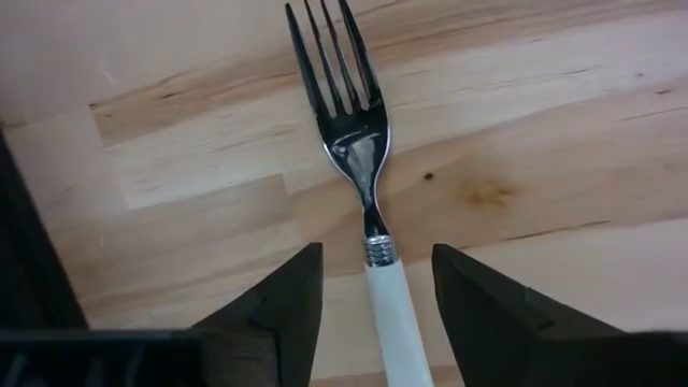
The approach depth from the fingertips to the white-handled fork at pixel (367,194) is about 1.7cm.
